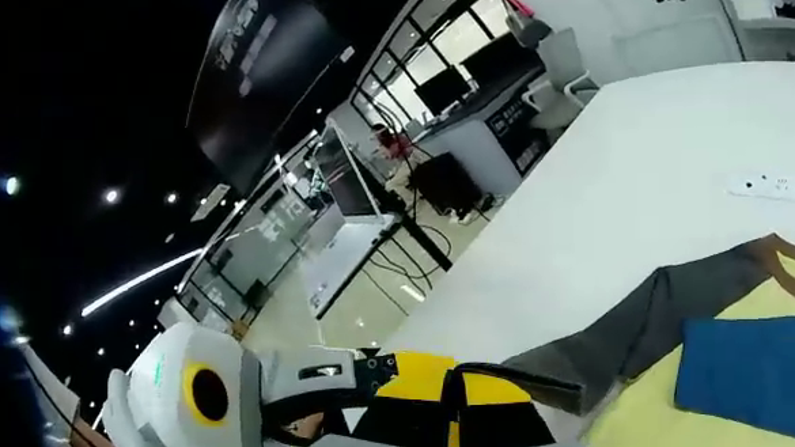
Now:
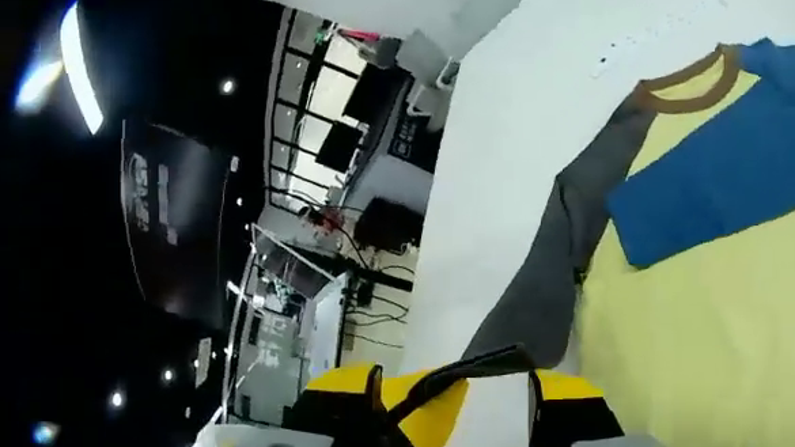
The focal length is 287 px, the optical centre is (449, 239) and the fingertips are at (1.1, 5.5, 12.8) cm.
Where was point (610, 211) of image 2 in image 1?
[685, 337]
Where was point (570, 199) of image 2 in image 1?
[657, 297]
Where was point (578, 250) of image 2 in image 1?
[639, 352]
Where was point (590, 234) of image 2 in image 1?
[657, 346]
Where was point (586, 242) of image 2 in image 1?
[649, 351]
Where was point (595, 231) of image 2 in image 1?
[663, 347]
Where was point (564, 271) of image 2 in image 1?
[614, 361]
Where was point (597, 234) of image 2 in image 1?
[663, 350]
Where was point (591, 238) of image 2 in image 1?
[656, 351]
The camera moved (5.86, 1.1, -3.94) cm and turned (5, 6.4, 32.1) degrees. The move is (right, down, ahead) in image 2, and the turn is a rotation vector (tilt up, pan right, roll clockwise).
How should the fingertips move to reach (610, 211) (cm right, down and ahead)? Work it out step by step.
In image 1: (685, 337)
Lens distortion: too large to triangulate
Depth ≈ 24.4 cm
Right of the camera ≈ 15.5 cm
Down from the camera ≈ -2.8 cm
From the fingertips = (right, down, depth) - fingertips = (15.5, -2.8, 24.4) - (1.1, 5.5, 12.8) = (14.4, -8.3, 11.6) cm
Would the fingertips close on that exact spot? no
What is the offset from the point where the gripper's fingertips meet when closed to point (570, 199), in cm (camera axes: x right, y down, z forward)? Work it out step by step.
In image 1: (657, 297)
Lens distortion: too large to triangulate
Depth ≈ 29.6 cm
Right of the camera ≈ 13.4 cm
Down from the camera ≈ -4.5 cm
From the fingertips = (right, down, depth) - fingertips = (13.4, -4.5, 29.6) - (1.1, 5.5, 12.8) = (12.3, -10.0, 16.8) cm
Would the fingertips close on that exact spot? no
